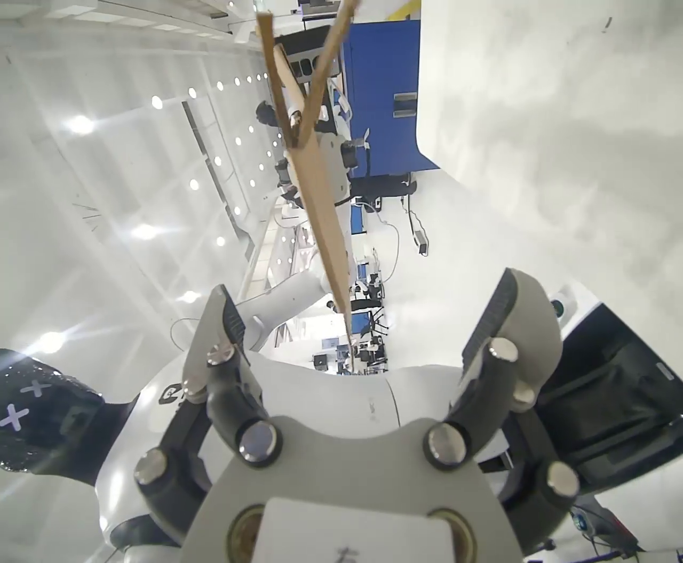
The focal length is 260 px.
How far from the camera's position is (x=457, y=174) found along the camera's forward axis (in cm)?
45.1

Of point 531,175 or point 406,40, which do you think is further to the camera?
point 406,40

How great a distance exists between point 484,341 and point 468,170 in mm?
401

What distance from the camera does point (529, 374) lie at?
0.250 ft

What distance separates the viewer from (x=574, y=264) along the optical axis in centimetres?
25.5

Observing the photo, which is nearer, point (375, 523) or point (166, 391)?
point (375, 523)

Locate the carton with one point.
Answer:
(314, 181)

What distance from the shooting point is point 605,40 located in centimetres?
18.9

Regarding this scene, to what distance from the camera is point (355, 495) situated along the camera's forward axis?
48 millimetres

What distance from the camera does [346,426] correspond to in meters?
0.38

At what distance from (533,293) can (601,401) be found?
81.6 centimetres

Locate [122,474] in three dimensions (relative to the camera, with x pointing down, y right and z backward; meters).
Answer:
(0.278, -0.312, -0.289)

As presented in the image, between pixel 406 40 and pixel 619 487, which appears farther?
pixel 406 40

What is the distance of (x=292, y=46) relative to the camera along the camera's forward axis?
0.796 feet

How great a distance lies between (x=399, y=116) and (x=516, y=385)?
131.4 cm

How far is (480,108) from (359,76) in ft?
3.05

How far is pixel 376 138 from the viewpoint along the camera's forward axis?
120.3cm

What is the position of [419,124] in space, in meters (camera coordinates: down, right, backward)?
(-0.328, 0.146, -0.597)
